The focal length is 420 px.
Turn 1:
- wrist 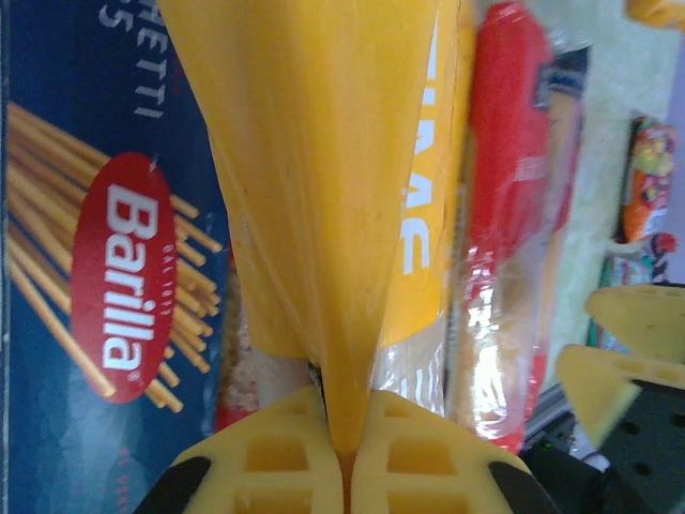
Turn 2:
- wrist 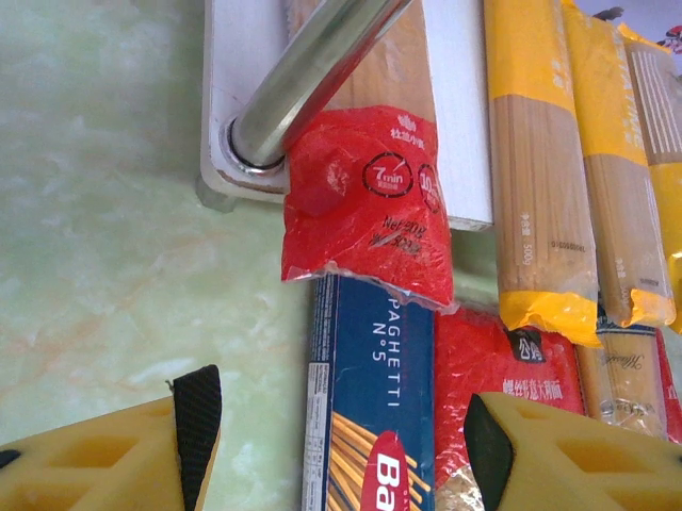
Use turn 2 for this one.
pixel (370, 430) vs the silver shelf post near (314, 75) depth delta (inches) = 4
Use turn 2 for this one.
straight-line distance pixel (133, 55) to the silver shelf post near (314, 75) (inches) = 6
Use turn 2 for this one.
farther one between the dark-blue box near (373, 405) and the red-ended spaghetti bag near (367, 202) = dark-blue box
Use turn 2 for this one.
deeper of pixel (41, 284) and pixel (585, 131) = pixel (585, 131)
